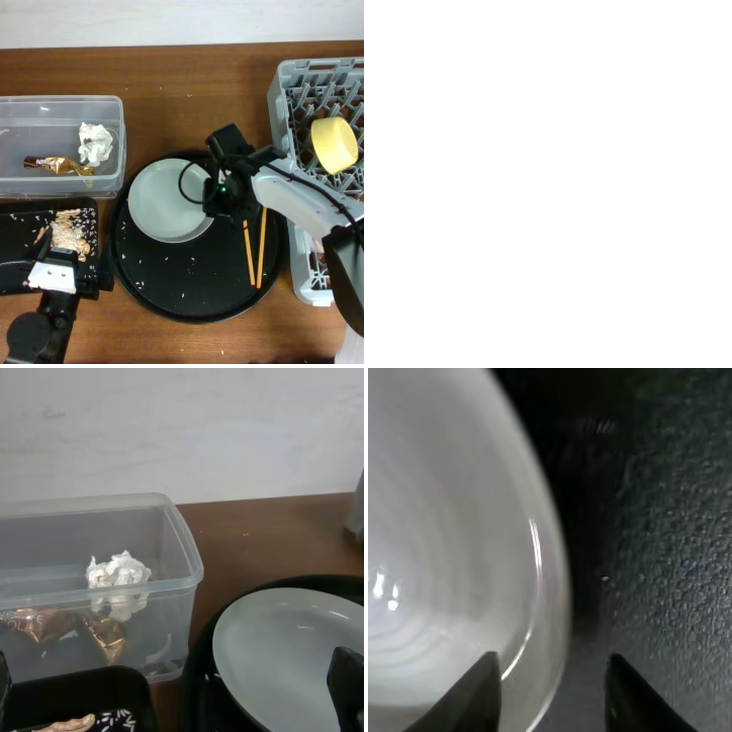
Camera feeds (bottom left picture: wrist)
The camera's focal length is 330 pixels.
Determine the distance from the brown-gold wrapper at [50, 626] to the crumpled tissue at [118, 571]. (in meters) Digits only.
0.131

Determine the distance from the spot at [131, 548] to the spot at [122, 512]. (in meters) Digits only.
0.051

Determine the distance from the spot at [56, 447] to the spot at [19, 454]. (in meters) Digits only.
0.061

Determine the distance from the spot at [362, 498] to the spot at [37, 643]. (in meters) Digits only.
0.518

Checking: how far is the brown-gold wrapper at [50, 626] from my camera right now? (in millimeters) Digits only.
242

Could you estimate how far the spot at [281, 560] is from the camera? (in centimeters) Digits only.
47.5

